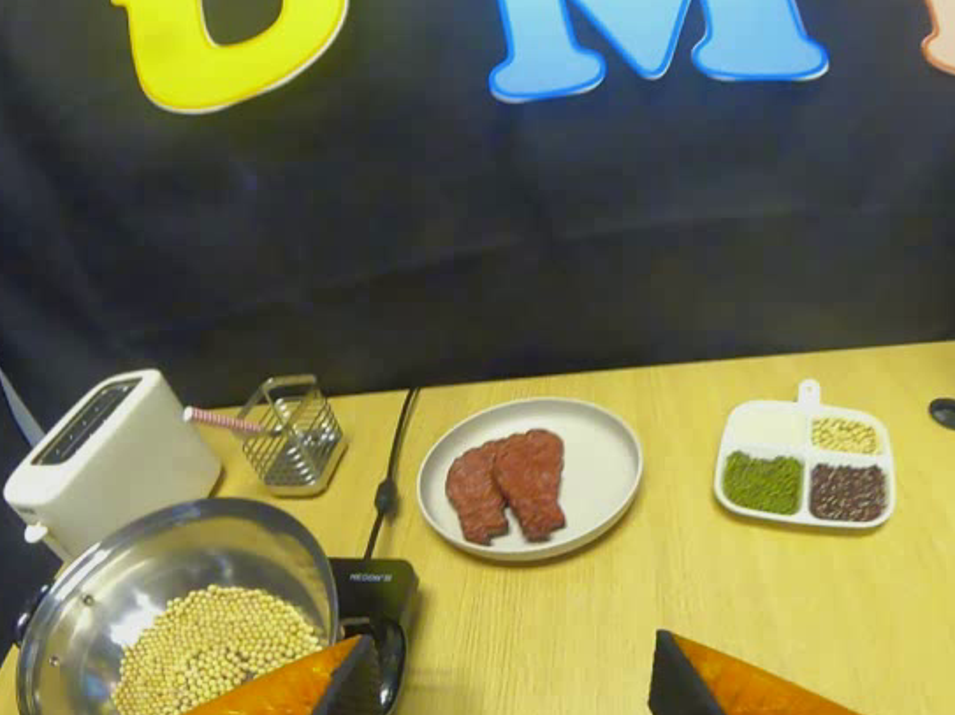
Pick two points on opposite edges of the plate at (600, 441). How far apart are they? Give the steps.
Real size: about 20.4 cm
Edge pixels: (417, 479), (639, 479)
Size in pixels = 639 - 417 = 222 px
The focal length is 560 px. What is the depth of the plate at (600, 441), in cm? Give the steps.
Distance = focal length * real size / size in pixels = 560 * 20.4 / 222 = 51.5 cm
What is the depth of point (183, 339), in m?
0.68
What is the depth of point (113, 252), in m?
0.58
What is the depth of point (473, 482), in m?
0.51
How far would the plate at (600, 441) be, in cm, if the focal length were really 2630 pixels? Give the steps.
Distance = focal length * real size / size in pixels = 2630 * 20.4 / 222 = 241.7 cm
